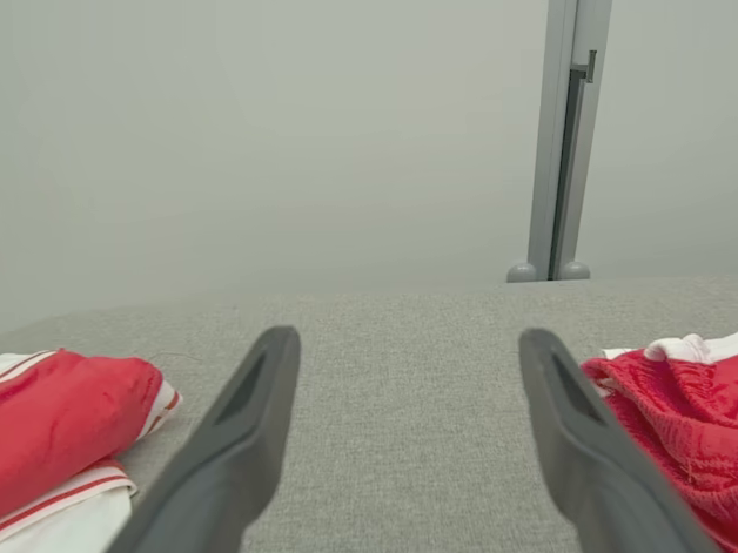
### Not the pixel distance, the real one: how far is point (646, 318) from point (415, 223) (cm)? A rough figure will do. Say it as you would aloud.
thirty-nine centimetres

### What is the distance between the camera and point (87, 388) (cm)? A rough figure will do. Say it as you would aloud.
twenty-eight centimetres

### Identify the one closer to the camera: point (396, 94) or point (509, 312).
point (509, 312)

